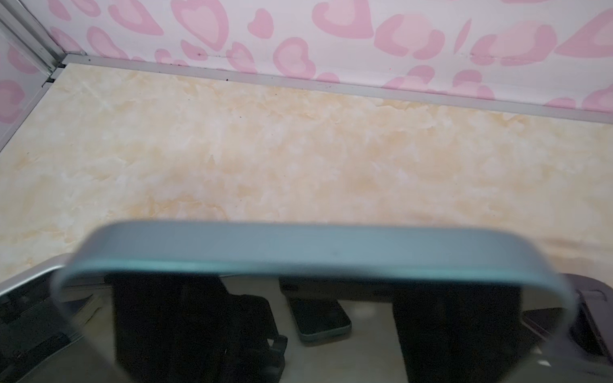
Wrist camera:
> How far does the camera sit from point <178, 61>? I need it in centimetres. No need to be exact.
About 40 centimetres
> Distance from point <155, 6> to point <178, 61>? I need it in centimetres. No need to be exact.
About 8 centimetres
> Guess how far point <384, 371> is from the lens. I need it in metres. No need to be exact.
About 0.09 metres
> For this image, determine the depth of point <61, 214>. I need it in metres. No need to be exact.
About 0.29 metres
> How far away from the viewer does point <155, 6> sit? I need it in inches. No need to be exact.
About 13 inches
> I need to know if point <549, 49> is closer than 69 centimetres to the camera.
Yes
